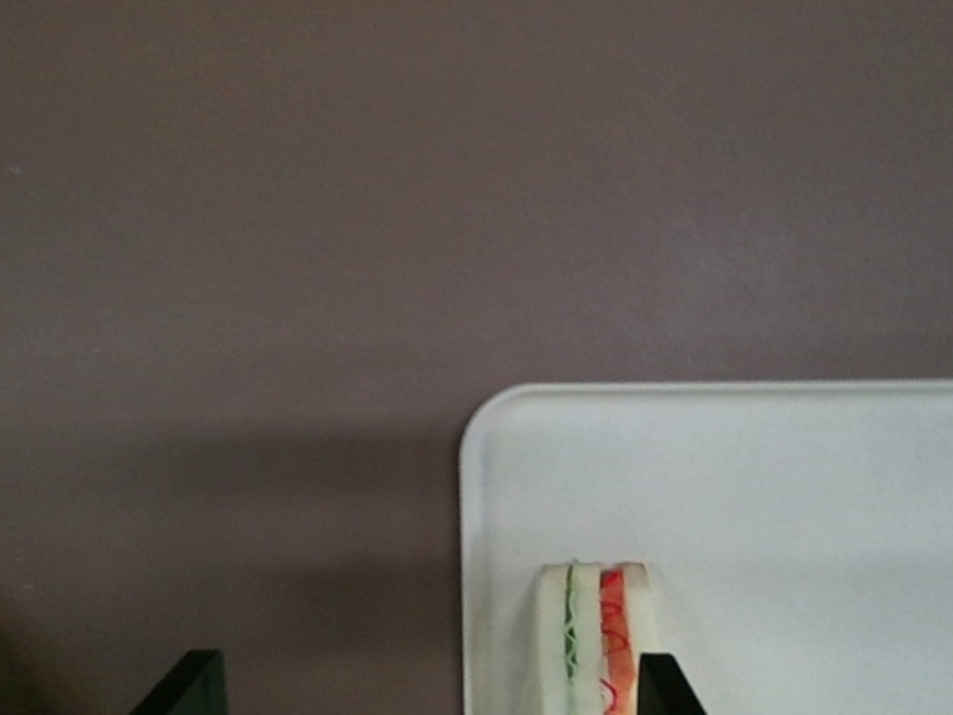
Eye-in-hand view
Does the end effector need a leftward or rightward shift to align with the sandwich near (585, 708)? right
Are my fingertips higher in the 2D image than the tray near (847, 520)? no
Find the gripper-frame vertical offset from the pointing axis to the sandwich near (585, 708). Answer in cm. down 7.5 cm
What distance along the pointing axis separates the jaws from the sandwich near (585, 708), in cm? 10.6 cm
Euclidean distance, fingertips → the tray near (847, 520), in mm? 234 mm
